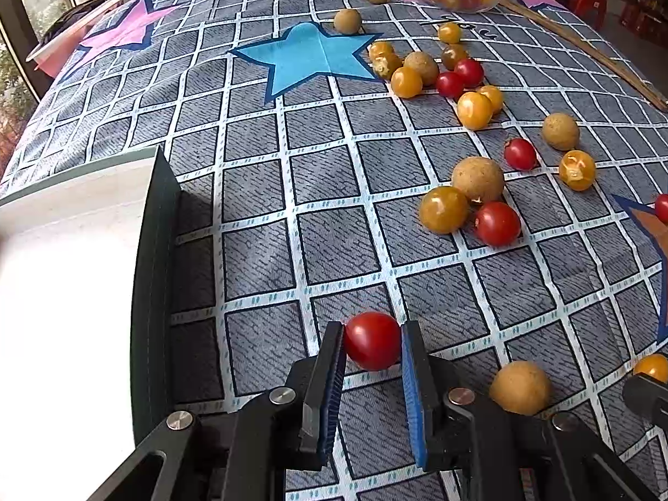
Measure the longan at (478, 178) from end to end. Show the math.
Physical size ≈ 2.7 cm
Edge pixels: (451, 173), (504, 184)
Apparent size = √((504 - 451)² + (184 - 173)²) = 54 px
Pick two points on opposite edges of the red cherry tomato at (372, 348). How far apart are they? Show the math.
Physical size ≈ 2.2 cm
Edge pixels: (372, 310), (372, 371)
Apparent size = 371 - 310 = 61 px
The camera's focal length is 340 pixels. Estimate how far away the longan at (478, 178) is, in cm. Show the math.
Distance from the camera = focal length · physical size / apparent size = 340 · 2.7 / 54 = 17.0 cm
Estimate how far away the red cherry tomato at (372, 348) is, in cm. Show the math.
Distance from the camera = focal length · physical size / apparent size = 340 · 2.2 / 61 = 12.3 cm
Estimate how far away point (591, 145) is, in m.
0.214
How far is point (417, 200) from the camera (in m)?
0.176
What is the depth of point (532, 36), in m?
0.303
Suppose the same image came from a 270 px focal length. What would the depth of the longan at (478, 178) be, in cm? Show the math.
Distance from the camera = focal length · physical size / apparent size = 270 · 2.7 / 54 = 13.5 cm
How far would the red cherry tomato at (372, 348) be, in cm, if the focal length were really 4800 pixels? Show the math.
Distance from the camera = focal length · physical size / apparent size = 4800 · 2.2 / 61 = 173.1 cm
